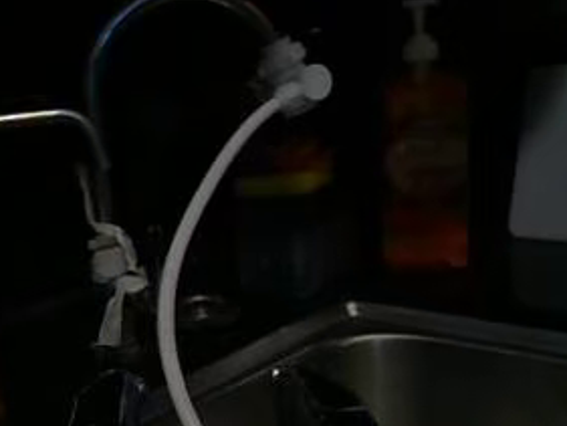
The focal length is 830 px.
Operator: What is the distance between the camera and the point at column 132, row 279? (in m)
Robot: Close to 0.625 m.
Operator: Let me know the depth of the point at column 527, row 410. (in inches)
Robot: Estimated at 26.1 in.
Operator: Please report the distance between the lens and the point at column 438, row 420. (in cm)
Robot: Estimated at 70.4 cm.
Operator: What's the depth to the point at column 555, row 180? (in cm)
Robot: Approximately 92.4 cm.
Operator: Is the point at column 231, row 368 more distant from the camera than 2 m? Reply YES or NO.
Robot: NO
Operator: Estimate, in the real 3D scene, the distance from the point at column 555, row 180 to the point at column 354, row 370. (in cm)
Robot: About 34.9 cm, straight-line.
